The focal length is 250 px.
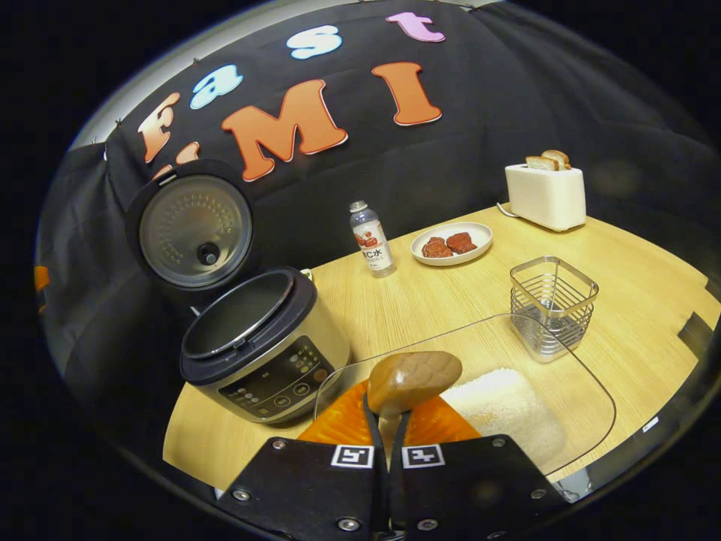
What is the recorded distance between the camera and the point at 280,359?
222 millimetres

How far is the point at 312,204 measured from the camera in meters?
0.74

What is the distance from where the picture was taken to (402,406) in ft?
0.29

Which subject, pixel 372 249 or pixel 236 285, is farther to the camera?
pixel 372 249

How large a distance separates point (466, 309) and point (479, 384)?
164mm

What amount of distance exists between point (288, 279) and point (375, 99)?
2.193ft

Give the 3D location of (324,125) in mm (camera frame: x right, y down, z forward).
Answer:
(-125, -500, 607)

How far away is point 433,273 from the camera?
1.654 feet

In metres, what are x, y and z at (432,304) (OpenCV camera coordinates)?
(0.128, 0.070, 0.413)

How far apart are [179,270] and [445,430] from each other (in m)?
0.44

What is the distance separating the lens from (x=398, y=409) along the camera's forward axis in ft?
0.29

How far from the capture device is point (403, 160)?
0.67 metres

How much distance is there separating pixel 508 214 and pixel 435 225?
242 mm

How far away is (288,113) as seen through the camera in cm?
57.4

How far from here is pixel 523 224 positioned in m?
0.53

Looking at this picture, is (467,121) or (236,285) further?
(467,121)

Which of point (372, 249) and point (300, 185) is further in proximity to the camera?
point (300, 185)
